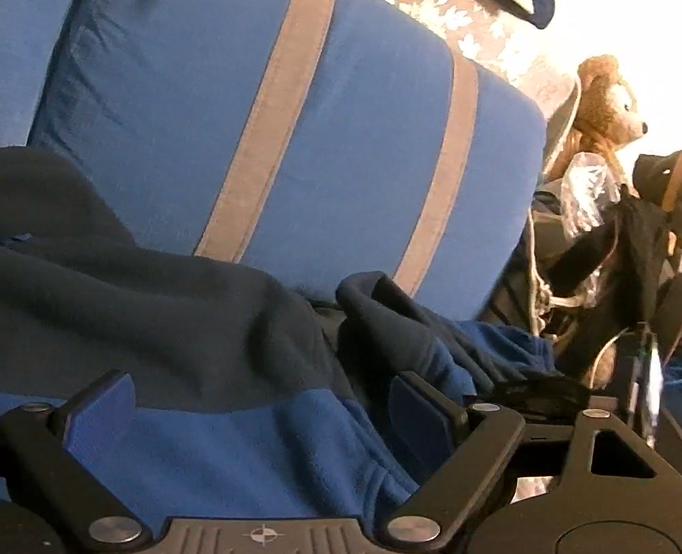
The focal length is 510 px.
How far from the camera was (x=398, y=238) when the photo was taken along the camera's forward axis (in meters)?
0.519

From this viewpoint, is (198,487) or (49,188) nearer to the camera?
(198,487)

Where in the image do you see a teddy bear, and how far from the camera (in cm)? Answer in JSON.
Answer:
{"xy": [601, 104], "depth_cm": 85.7}

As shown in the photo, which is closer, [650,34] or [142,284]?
[142,284]

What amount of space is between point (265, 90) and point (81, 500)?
1.261 ft

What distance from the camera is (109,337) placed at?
0.265 meters

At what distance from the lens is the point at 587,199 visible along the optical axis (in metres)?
0.667

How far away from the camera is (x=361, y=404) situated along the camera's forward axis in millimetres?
364

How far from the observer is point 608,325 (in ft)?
2.008

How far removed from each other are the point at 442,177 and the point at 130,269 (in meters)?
0.348

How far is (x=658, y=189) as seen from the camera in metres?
0.980

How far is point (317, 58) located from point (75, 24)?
8.19 inches

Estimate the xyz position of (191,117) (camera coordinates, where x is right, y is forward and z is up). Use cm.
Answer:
(-11.5, 37.1, 12.7)

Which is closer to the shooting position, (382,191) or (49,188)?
(49,188)

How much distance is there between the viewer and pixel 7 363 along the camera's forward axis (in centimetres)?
21.9

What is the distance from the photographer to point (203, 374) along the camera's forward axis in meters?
0.298

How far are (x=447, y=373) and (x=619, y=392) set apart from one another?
33.3 cm

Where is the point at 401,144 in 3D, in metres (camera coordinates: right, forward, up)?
(0.062, 0.484, 0.129)
